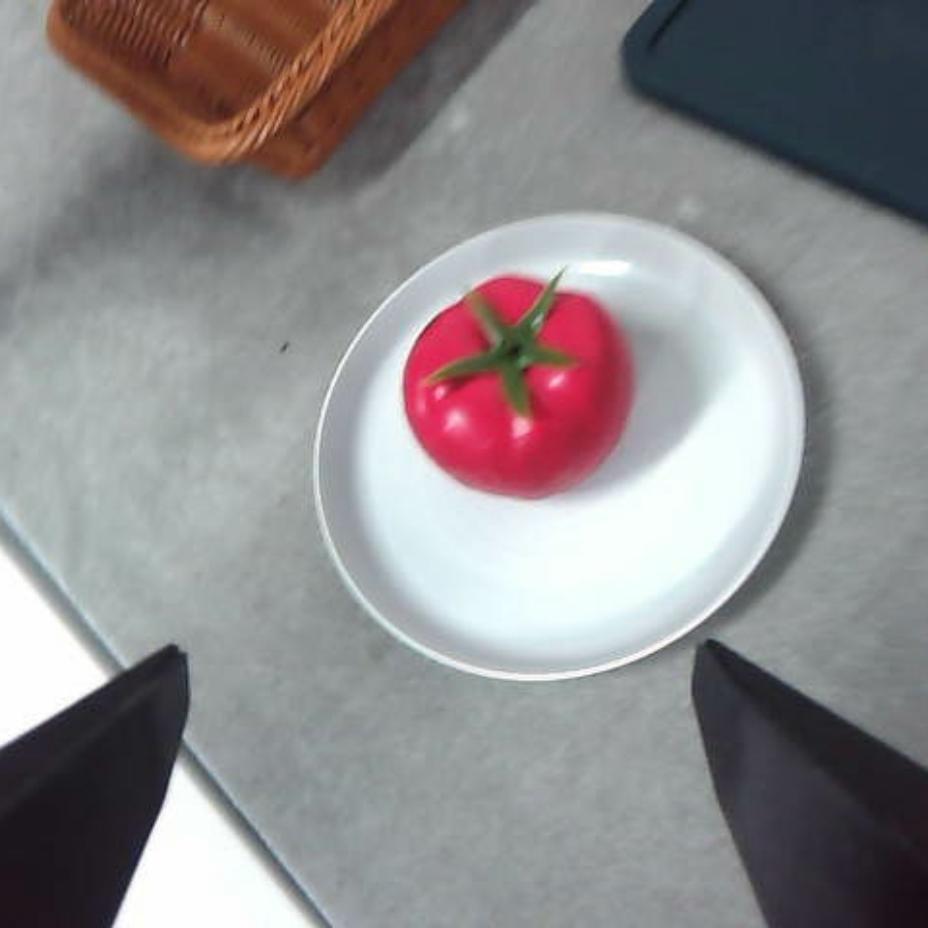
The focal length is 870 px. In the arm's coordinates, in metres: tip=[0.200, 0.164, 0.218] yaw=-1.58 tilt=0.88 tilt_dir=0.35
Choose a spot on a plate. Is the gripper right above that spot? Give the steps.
Plate: pixel (577, 580)
Spot straight below the gripper: (668, 784)
Offset right in the image: about -0.024 m
Offset up in the image: about 0.069 m
Image right, in the arm's axes = (cos(yaw), sin(yaw)) = (cos(-1.58), sin(-1.58)) = (-0.009, -1.000)
Image up, in the arm's axes = (-sin(yaw), cos(yaw)) = (1.000, -0.009)
Move = offset right * image right + offset up * image up = -0.024 * (-0.009, -1.000) + 0.069 * (1.000, -0.009) = (0.069, 0.023) m
Target = tip + move = (0.200, 0.164) + (0.069, 0.023) = (0.269, 0.187) m
Distance to move = sqrt(0.069^2 + 0.023^2) = 0.073 m
Lined up (within 0.02 m)? 0.073 >= 0.02, so no
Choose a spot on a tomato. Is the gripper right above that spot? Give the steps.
Tomato: pixel (517, 376)
Spot straight below the gripper: (668, 784)
Offset right in the image: about -0.024 m
Offset up in the image: about 0.120 m
Image right, in the arm's axes = (cos(yaw), sin(yaw)) = (cos(-1.58), sin(-1.58)) = (-0.009, -1.000)
Image up, in the arm's axes = (-sin(yaw), cos(yaw)) = (1.000, -0.009)
Move = offset right * image right + offset up * image up = -0.024 * (-0.009, -1.000) + 0.120 * (1.000, -0.009) = (0.120, 0.023) m
Target = tip + move = (0.200, 0.164) + (0.120, 0.023) = (0.320, 0.187) m
Distance to move = sqrt(0.120^2 + 0.023^2) = 0.122 m
Lined up (within 0.02 m)? 0.122 >= 0.02, so no
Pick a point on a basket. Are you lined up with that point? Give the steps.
Basket: pixel (285, 107)
Spot straight below the gripper: (668, 784)
Offset right in the image: about -0.121 m
Offset up in the image: about 0.268 m
Image right, in the arm's axes = (cos(yaw), sin(yaw)) = (cos(-1.58), sin(-1.58)) = (-0.009, -1.000)
Image up, in the arm's axes = (-sin(yaw), cos(yaw)) = (1.000, -0.009)
Move = offset right * image right + offset up * image up = -0.121 * (-0.009, -1.000) + 0.268 * (1.000, -0.009) = (0.269, 0.119) m
Target = tip + move = (0.200, 0.164) + (0.269, 0.119) = (0.469, 0.283) m
Distance to move = sqrt(0.269^2 + 0.119^2) = 0.294 m
Lined up (within 0.02 m)? 0.294 >= 0.02, so no
